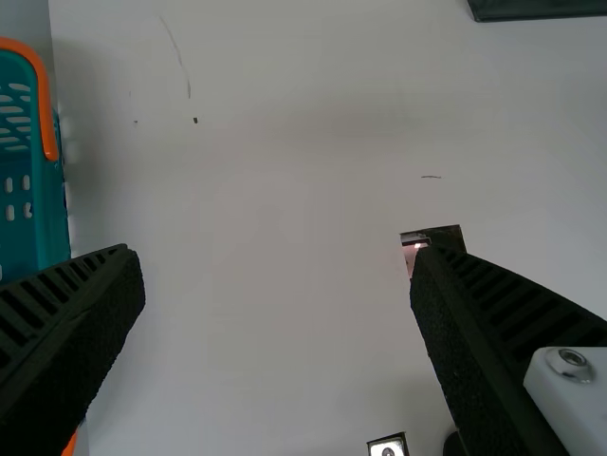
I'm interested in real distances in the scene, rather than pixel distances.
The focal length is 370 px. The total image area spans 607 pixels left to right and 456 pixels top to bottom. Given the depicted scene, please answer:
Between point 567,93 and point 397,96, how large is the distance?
0.739 feet

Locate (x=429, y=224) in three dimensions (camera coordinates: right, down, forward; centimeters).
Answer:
(13.3, 0.3, 39.1)

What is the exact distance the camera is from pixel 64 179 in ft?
1.14

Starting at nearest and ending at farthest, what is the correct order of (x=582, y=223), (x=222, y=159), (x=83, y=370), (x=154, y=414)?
1. (x=83, y=370)
2. (x=154, y=414)
3. (x=222, y=159)
4. (x=582, y=223)

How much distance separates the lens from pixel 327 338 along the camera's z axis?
0.35 m

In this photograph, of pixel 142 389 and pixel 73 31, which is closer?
pixel 142 389

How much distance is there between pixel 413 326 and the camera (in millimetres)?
365

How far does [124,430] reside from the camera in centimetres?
31.0

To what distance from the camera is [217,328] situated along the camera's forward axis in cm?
33.9

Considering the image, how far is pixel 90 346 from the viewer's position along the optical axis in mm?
85

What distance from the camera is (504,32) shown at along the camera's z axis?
1.518 feet

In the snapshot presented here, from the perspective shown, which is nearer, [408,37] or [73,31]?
[73,31]

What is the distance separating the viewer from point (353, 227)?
37.9cm

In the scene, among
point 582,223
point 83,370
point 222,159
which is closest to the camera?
point 83,370

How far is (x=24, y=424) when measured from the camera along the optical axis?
6.4 centimetres

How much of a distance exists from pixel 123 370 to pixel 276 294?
0.487 ft

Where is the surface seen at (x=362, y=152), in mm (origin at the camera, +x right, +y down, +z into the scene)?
(64, -75, 398)

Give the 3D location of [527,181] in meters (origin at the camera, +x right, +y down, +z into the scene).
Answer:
(0.257, -0.046, 0.421)

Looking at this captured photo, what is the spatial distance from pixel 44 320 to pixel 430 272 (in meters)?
0.09

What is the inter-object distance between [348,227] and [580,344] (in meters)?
0.31

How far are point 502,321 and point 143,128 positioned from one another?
37.1 cm

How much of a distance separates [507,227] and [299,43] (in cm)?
31.0

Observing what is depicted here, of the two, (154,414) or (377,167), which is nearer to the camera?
(154,414)
